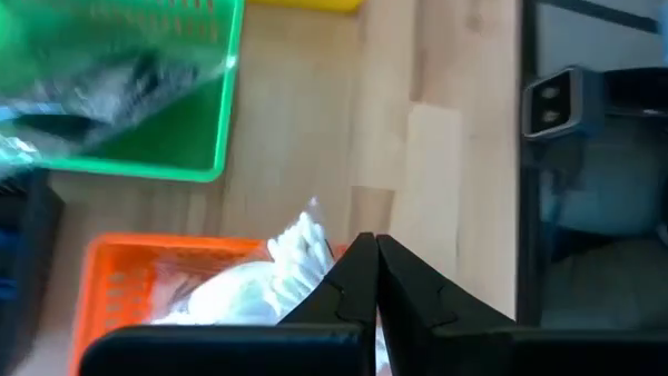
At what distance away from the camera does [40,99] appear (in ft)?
0.54

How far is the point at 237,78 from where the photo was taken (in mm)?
249

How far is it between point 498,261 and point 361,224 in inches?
4.45

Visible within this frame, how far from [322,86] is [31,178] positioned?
6.95 inches

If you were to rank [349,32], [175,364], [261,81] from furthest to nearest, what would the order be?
[349,32] > [261,81] > [175,364]

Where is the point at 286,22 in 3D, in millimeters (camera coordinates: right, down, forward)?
(-34, -120, 264)

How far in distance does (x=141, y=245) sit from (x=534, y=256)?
273 mm

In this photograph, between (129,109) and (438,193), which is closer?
(129,109)

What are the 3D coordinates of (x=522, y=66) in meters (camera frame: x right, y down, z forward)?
(0.162, -0.105, 0.307)

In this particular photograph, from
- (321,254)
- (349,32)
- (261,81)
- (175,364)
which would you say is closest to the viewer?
(175,364)

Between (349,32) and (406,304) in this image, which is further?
(349,32)

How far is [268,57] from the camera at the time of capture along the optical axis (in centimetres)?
25.7

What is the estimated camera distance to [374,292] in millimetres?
70

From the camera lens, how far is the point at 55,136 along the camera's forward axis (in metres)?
0.17

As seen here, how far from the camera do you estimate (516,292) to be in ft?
0.89

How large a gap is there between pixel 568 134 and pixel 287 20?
0.710 ft

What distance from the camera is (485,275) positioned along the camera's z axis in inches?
10.57

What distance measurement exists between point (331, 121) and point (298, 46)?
0.198ft

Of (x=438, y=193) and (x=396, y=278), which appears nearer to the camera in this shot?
(x=396, y=278)

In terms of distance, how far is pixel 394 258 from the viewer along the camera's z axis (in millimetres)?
86

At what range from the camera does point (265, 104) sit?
251 millimetres

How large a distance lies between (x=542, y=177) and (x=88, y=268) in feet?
0.99

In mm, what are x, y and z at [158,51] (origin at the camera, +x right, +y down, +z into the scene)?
(-93, -72, 193)
